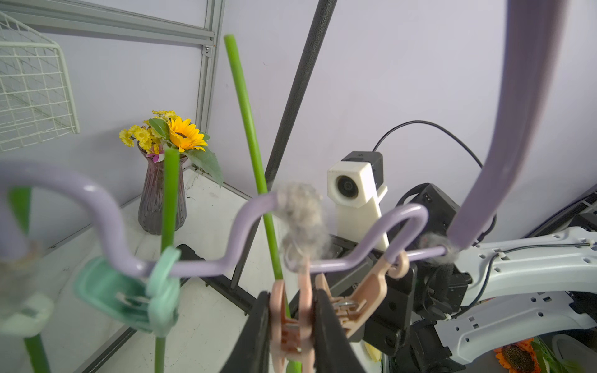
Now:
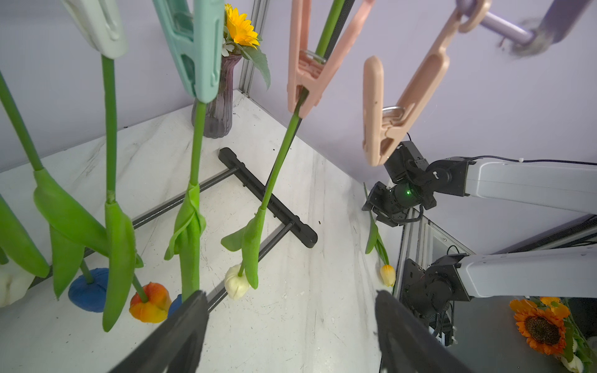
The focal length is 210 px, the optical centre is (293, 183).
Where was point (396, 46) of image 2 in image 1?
[336, 121]
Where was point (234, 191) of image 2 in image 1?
[196, 295]
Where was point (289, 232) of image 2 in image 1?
hidden
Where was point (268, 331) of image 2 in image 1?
out of view
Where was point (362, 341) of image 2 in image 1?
out of view
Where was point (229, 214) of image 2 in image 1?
[192, 329]
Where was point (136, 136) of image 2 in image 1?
[68, 258]
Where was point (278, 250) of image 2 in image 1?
hidden
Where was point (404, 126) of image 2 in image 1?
moved
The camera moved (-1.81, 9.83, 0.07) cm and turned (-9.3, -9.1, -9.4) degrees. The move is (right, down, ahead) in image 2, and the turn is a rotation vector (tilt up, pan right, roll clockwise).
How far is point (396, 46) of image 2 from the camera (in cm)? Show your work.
Same point in image 1: (336, 121)
Lens distortion: small, but non-square pixels can throw off triangulation
Estimated depth ≈ 52.3 cm
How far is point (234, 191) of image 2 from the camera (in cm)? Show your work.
Same point in image 1: (196, 295)
Lens distortion: small, but non-square pixels can throw off triangulation
Estimated depth ≈ 49.6 cm
